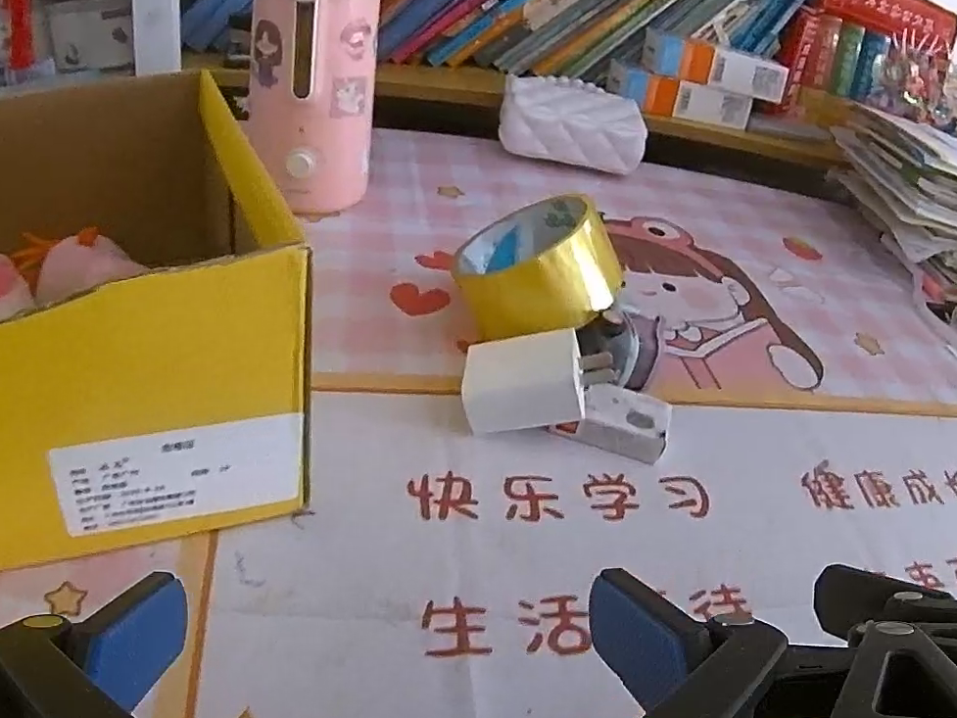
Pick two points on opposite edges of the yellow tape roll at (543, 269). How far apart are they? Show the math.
Physical size ≈ 7.7 cm
Edges: (471, 306), (609, 238)
Size in pixels = √((609 - 471)² + (306 - 238)²) = 154 px
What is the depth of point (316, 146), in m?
0.453
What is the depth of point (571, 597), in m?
0.267
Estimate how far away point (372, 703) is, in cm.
22.8
